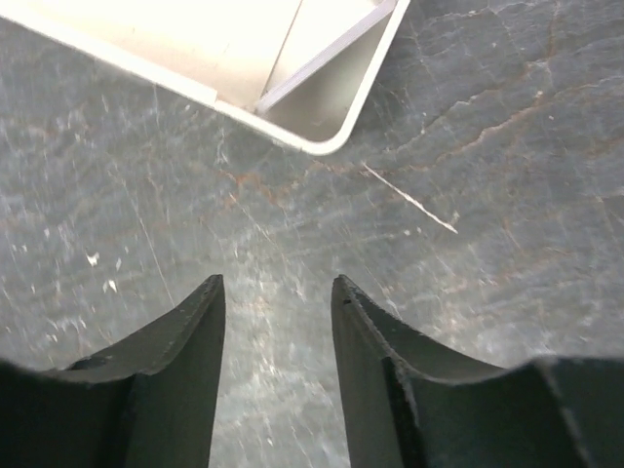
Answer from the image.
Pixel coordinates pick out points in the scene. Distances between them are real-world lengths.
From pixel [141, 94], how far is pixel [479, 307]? 26.2 centimetres
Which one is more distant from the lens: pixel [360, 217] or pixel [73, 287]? pixel [73, 287]
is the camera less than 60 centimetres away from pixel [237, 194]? yep
